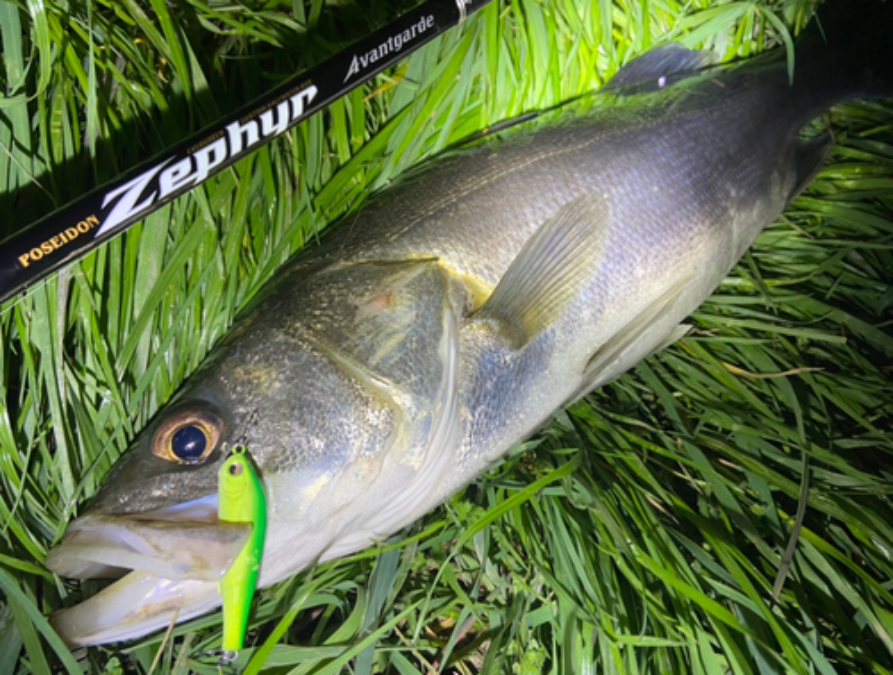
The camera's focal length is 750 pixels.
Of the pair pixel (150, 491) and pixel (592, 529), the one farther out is pixel (592, 529).
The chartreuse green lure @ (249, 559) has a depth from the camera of 26.6 centimeters.
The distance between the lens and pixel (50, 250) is 27.0 centimeters.
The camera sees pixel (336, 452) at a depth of 27.3 centimeters.
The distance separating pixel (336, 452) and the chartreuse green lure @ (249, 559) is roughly 4.8 centimeters.
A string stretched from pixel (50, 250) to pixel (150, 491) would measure 9.4 centimeters.
